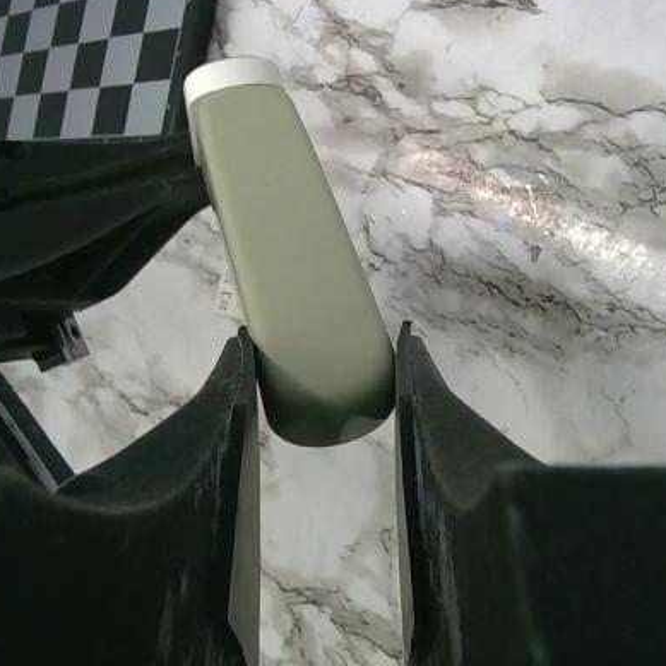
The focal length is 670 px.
Please work out how wide the stapler is.
[A] 2.8 cm
[B] 0.4 cm
[C] 0.7 cm
[D] 1.4 cm
Answer: [A] 2.8 cm
How far away from the viewer does the stapler sit?
[A] 31.5 cm
[B] 15.6 cm
Answer: [B] 15.6 cm
